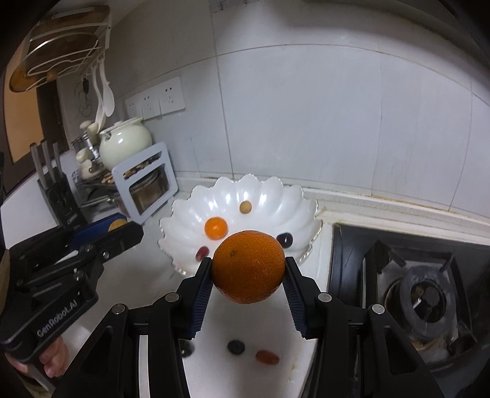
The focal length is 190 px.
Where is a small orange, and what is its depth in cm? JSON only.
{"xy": [216, 228], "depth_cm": 34.4}
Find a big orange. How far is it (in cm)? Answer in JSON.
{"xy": [248, 271], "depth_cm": 9.6}
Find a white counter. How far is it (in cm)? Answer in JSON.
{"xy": [153, 275], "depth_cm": 30.4}
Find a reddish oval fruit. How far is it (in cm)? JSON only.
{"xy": [267, 357], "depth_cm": 17.5}
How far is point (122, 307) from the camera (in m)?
0.06
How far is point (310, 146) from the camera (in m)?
0.36
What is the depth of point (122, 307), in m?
0.06
